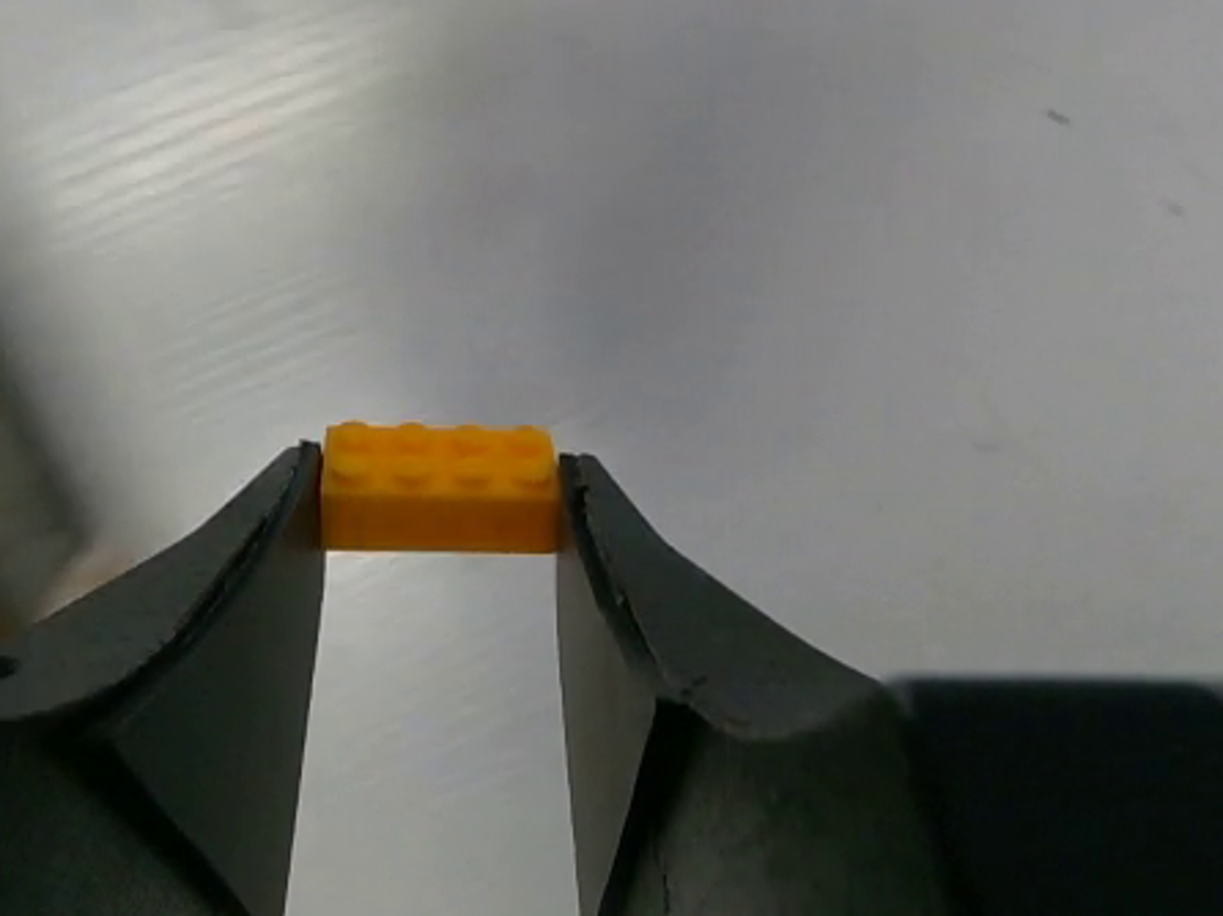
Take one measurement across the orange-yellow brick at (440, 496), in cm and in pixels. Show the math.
Actual span ≈ 1.6 cm
Edge pixels: (440, 429), (440, 549)
Apparent span = 549 - 429 = 120 px
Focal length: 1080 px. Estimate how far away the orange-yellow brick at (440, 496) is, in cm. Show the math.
Distance from the camera = focal length · actual span / apparent span = 1080 · 1.6 / 120 = 14.4 cm
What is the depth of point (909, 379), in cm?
28.4
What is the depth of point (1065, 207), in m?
0.28
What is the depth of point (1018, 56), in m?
0.27
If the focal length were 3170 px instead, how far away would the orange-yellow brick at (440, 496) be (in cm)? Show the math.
Distance from the camera = focal length · actual span / apparent span = 3170 · 1.6 / 120 = 42.3 cm
